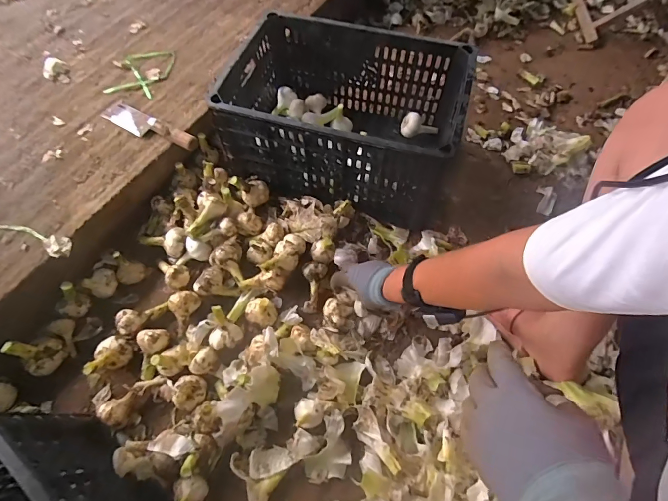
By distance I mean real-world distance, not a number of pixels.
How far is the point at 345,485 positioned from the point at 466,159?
725 millimetres

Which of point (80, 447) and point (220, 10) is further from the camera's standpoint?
point (220, 10)

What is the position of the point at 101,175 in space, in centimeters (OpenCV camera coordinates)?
(-45.8, -14.8, 71.8)

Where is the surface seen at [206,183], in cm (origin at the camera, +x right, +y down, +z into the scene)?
(-26.7, -14.0, 76.0)

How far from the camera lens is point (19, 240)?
646 mm

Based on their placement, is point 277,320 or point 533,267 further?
point 277,320

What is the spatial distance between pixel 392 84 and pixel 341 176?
273 mm

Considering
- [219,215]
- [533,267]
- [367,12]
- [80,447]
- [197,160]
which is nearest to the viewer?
[533,267]

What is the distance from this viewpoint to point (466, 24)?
1113 mm

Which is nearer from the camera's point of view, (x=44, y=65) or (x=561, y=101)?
(x=44, y=65)

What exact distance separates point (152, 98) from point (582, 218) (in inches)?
33.74

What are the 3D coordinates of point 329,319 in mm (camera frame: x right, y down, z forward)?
(-9, 125, 663)

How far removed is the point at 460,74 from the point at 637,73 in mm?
678

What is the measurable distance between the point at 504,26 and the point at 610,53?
318mm

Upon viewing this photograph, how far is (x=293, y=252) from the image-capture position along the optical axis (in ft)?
2.249

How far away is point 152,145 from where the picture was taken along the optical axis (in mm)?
752

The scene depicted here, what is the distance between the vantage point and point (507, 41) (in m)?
1.098

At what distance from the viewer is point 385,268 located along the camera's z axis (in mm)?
615

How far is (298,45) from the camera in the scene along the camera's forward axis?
802 millimetres

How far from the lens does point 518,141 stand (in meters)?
0.897

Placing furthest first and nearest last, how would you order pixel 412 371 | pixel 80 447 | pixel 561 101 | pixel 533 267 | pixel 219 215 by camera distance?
pixel 561 101
pixel 219 215
pixel 412 371
pixel 80 447
pixel 533 267

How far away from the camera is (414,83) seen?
2.602 ft

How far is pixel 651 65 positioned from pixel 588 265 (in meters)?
1.200
